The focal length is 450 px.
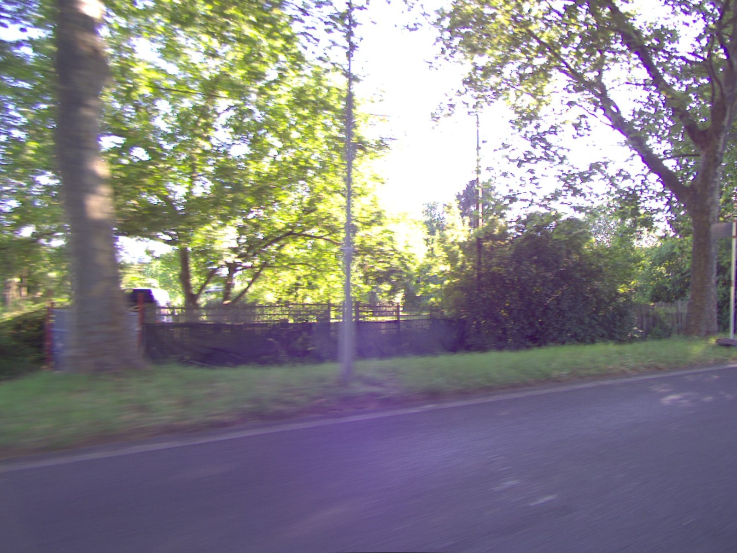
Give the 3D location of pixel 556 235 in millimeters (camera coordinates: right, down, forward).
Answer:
(6444, -1334, 15191)

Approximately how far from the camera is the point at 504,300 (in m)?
16.9

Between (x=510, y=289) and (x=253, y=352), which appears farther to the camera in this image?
(x=510, y=289)

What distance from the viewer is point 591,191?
15.2 m

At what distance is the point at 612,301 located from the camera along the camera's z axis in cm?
1912

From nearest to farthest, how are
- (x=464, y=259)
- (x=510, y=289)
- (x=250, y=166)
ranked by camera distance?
(x=250, y=166)
(x=510, y=289)
(x=464, y=259)

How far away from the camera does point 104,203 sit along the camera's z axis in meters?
6.19

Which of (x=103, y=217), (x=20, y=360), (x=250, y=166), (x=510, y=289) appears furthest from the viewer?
(x=510, y=289)

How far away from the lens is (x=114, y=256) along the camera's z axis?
20.4ft

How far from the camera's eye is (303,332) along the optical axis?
1359 cm

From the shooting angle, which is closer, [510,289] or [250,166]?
[250,166]

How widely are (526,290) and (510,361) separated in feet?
36.4

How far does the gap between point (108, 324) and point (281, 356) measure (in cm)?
734

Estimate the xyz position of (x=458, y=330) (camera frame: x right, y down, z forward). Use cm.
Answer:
(339, 196, 1690)

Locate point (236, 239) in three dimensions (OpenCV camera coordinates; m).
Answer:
(-3.62, -0.97, 12.70)

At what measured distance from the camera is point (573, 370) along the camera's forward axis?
22.9ft

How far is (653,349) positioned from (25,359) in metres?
16.2

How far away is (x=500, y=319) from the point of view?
1638 cm

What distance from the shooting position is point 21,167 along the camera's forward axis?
39.5 ft

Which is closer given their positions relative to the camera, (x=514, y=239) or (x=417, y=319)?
(x=514, y=239)

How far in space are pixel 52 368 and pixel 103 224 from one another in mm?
10492

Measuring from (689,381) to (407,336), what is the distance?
9.98 metres

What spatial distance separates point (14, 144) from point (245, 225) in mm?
6130
